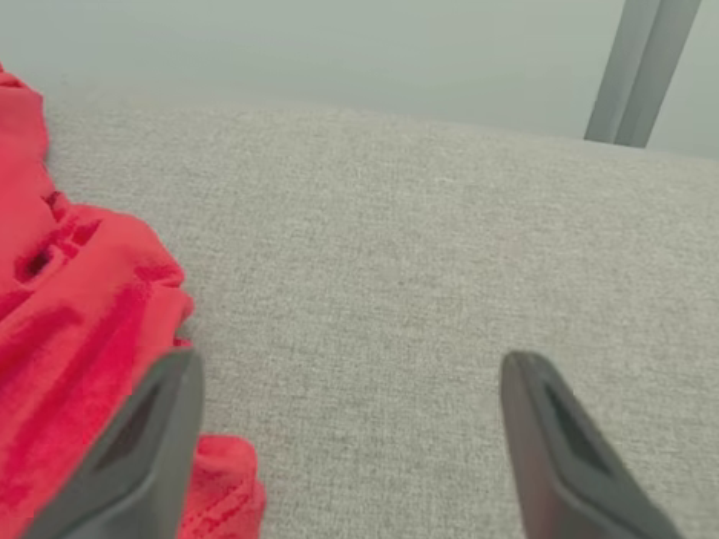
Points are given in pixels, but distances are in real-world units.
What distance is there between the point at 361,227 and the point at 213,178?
2.78 inches

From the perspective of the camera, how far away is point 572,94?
681 mm

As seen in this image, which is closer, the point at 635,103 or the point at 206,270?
the point at 206,270

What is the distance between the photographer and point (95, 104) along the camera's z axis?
1.251ft

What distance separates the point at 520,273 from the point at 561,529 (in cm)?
21.4

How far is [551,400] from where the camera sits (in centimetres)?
9.7

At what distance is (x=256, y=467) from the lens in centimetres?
18.4

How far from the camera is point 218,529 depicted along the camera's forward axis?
17.7 cm

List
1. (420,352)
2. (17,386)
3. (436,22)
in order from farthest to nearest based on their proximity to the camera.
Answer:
1. (436,22)
2. (420,352)
3. (17,386)

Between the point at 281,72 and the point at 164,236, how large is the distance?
419mm

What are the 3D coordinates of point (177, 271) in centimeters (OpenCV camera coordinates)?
(-6.0, 0.1, 24.5)

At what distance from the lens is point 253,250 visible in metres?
0.282

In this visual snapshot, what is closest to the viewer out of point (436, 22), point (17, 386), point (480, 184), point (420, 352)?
point (17, 386)

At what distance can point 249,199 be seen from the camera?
0.314 meters

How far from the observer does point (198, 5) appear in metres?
0.643

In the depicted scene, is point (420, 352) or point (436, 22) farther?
point (436, 22)

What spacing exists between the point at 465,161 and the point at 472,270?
0.100 meters

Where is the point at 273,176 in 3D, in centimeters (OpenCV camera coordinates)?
(-3.8, -4.1, 33.4)

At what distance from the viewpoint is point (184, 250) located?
276 mm

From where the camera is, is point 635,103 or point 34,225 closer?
point 34,225

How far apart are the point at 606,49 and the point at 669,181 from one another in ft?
1.043

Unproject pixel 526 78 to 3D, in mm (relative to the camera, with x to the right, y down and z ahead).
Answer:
(145, -165, 674)

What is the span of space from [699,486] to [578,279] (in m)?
0.099
